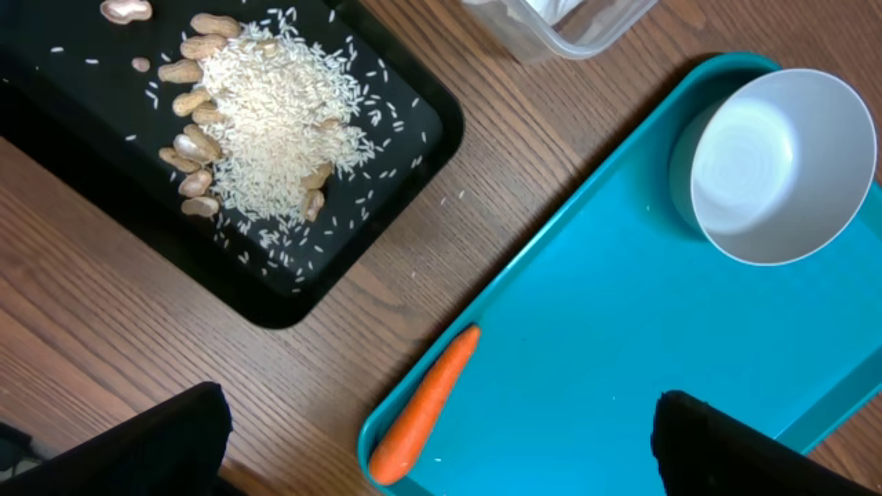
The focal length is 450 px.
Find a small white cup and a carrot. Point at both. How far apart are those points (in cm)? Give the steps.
Small white cup: pixel (773, 159), depth: about 31.7 cm
Carrot: pixel (396, 453), depth: about 32.2 cm
Offset across the image: about 34.4 cm
Depth offset = 32.2 - 31.7 = 0.5 cm
Straight-line distance = sqrt(offset across the image^2 + depth offset^2) = sqrt(34.4^2 + 0.5^2) = 34.4 cm
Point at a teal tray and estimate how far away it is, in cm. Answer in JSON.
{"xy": [620, 314], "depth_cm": 34.2}
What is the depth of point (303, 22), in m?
0.275
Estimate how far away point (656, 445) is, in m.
0.095
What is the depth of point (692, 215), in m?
0.299
